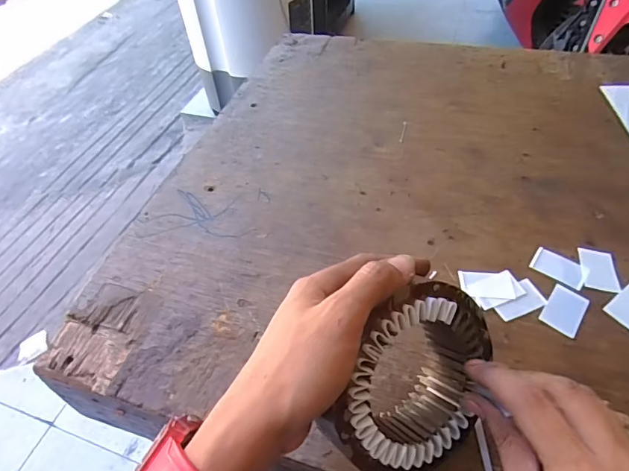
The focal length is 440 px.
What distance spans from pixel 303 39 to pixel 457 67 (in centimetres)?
26.3

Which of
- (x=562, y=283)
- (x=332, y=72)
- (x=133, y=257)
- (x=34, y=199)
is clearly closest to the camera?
(x=562, y=283)

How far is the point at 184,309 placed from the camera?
399mm

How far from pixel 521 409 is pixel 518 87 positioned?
514mm

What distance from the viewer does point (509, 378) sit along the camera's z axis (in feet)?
0.801

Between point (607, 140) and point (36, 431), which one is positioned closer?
point (607, 140)

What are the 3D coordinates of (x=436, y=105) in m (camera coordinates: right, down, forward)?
(0.162, -0.174, 0.597)

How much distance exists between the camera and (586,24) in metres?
1.350

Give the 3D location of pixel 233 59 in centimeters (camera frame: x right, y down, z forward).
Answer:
(-28.3, -61.0, 151.6)

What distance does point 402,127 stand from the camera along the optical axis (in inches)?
22.48

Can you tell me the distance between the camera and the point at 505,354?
1.165 feet

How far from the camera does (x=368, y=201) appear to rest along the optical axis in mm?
480

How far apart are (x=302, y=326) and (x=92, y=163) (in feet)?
8.412

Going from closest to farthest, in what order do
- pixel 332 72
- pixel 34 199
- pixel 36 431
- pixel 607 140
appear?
pixel 607 140, pixel 332 72, pixel 36 431, pixel 34 199

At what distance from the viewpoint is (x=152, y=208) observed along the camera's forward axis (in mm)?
486

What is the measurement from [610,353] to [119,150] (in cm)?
257.4

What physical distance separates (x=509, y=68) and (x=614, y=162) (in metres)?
0.225

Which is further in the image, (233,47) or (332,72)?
(233,47)

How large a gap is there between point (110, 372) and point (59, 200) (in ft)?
7.105

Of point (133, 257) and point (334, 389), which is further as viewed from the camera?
point (133, 257)

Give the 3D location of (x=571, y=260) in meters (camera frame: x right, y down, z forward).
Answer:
(0.235, 0.023, 0.413)

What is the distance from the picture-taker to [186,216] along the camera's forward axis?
0.479 metres

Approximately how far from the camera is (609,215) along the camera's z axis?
0.450 metres
